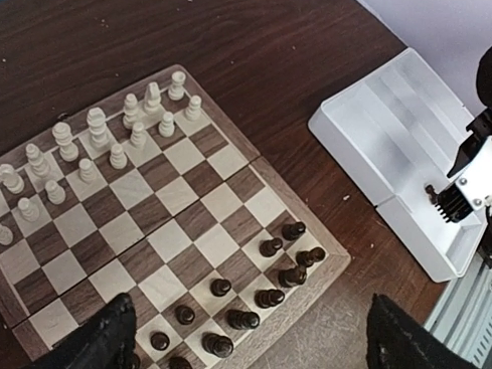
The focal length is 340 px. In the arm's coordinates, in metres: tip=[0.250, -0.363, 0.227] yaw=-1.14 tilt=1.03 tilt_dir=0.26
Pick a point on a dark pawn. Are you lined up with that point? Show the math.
Dark pawn: pixel (216, 345)
Spot straight below the gripper: (188, 326)
Gap right in the image: about 0.022 m
Gap up in the image: about -0.014 m
Image right, in the arm's axes = (cos(yaw), sin(yaw)) = (cos(-1.14), sin(-1.14)) = (0.418, -0.909)
Image up, in the arm's axes = (-sin(yaw), cos(yaw)) = (0.909, 0.418)
Move = gap right * image right + gap up * image up = 0.022 * (0.418, -0.909) + (-0.014) * (0.909, 0.418) = (-0.004, -0.026) m
New position = tip + move = (0.250, -0.363) + (-0.004, -0.026) = (0.246, -0.389) m
Distance to move = sqrt((-0.004)^2 + (-0.026)^2) = 0.026 m
Lined up (within 0.02 m)? 0.026 >= 0.02, so no
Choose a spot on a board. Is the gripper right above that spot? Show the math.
Board: pixel (176, 220)
Spot straight below the gripper: (188, 326)
Gap right in the image: about -0.017 m
Gap up in the image: about 0.092 m
Image right, in the arm's axes = (cos(yaw), sin(yaw)) = (cos(-1.14), sin(-1.14)) = (0.418, -0.909)
Image up, in the arm's axes = (-sin(yaw), cos(yaw)) = (0.909, 0.418)
Move = gap right * image right + gap up * image up = -0.017 * (0.418, -0.909) + 0.092 * (0.909, 0.418) = (0.077, 0.054) m
New position = tip + move = (0.250, -0.363) + (0.077, 0.054) = (0.327, -0.309) m
Distance to move = sqrt(0.077^2 + 0.054^2) = 0.094 m
Lined up (within 0.02 m)? 0.094 >= 0.02, so no
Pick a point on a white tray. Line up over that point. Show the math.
White tray: pixel (393, 129)
Spot straight below the gripper: (188, 326)
Gap right in the image: about 0.267 m
Gap up in the image: about 0.258 m
Image right, in the arm's axes = (cos(yaw), sin(yaw)) = (cos(-1.14), sin(-1.14)) = (0.418, -0.909)
Image up, in the arm's axes = (-sin(yaw), cos(yaw)) = (0.909, 0.418)
Move = gap right * image right + gap up * image up = 0.267 * (0.418, -0.909) + 0.258 * (0.909, 0.418) = (0.346, -0.135) m
New position = tip + move = (0.250, -0.363) + (0.346, -0.135) = (0.596, -0.498) m
Distance to move = sqrt(0.346^2 + (-0.135)^2) = 0.371 m
Lined up already (within 0.02 m)? 0.371 >= 0.02, so no
